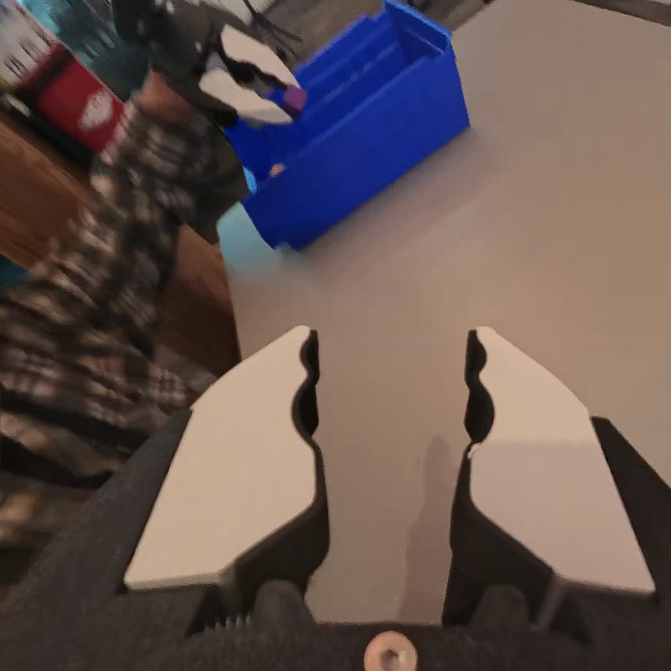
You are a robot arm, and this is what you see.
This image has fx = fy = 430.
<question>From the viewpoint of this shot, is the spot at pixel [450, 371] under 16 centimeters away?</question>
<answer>No</answer>
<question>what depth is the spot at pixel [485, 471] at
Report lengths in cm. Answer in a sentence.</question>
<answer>Seen from the camera, the spot at pixel [485, 471] lies at a depth of 7.4 centimeters.</answer>
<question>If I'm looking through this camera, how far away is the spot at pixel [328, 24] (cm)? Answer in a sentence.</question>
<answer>In this image, the depth of the spot at pixel [328, 24] is roughly 339.9 centimeters.</answer>
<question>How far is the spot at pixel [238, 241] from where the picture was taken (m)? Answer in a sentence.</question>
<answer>Relative to the camera, the spot at pixel [238, 241] sits at a depth of 0.698 meters.</answer>
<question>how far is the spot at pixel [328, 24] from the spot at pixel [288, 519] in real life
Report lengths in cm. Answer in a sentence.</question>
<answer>Measured point to point, the spot at pixel [288, 519] and the spot at pixel [328, 24] are 405.3 centimeters apart.</answer>
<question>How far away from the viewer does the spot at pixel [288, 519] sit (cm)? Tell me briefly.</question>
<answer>The spot at pixel [288, 519] sits 6.9 centimeters from the camera.</answer>
